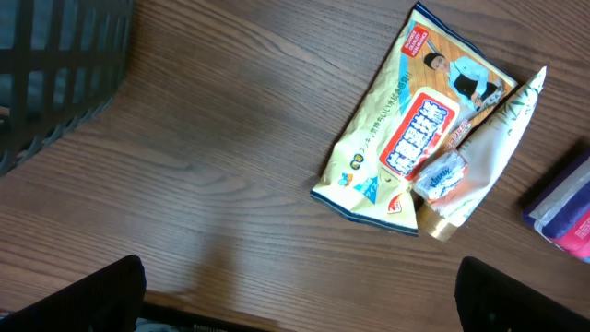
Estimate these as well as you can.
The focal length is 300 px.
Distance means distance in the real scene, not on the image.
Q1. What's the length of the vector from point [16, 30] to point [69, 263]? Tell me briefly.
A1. Going straight from point [16, 30] to point [69, 263] covers 32.5 centimeters.

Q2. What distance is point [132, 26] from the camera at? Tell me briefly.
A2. The camera sees point [132, 26] at a depth of 28.6 centimeters.

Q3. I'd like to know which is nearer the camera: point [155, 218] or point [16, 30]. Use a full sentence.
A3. Of point [155, 218] and point [16, 30], the shallower in depth is point [16, 30].

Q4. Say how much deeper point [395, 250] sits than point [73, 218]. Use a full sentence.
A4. The front-to-back separation from point [73, 218] back to point [395, 250] is 6.4 centimeters.

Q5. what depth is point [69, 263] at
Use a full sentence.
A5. The estimated depth of point [69, 263] from the camera is 36.0 centimeters.

